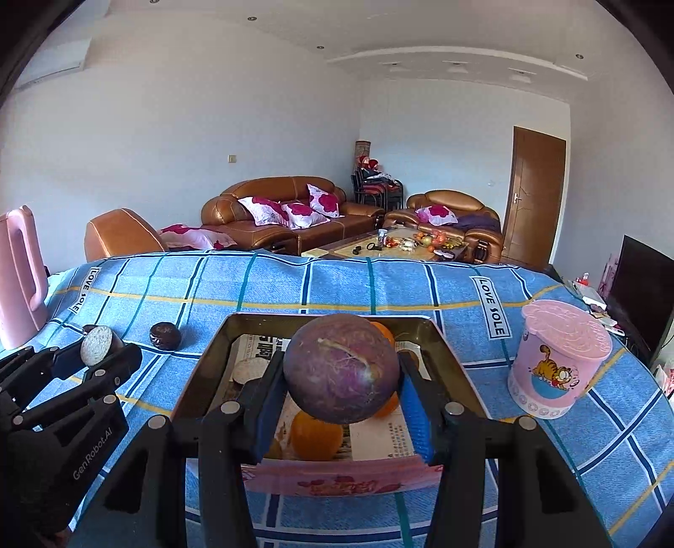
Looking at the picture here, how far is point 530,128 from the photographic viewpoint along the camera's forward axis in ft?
8.266

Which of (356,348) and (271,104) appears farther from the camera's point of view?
(271,104)

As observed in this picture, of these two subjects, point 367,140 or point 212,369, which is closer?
point 212,369

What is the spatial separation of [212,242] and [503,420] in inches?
58.42

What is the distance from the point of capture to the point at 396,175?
3.912m

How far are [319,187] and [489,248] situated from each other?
2214 mm

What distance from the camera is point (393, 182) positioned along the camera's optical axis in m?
3.687

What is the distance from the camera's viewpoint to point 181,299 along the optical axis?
0.291 m

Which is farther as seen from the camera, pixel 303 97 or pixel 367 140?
pixel 367 140

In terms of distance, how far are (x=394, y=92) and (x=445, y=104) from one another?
901 mm

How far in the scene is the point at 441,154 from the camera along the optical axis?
3424 millimetres

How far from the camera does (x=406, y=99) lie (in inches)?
131.15

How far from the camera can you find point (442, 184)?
359.3cm

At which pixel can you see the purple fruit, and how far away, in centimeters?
(341,369), 8.6 centimeters

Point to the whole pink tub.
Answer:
(558, 358)

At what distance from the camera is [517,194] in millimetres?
3040

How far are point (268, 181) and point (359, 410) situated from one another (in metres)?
2.900

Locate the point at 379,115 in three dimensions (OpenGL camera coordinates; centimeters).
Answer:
(68.3, 299.4, -366.7)

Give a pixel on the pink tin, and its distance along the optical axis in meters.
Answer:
[210,371], 0.185 meters

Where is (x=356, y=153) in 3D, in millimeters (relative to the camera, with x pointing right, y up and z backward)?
(288, 2357, -4014)
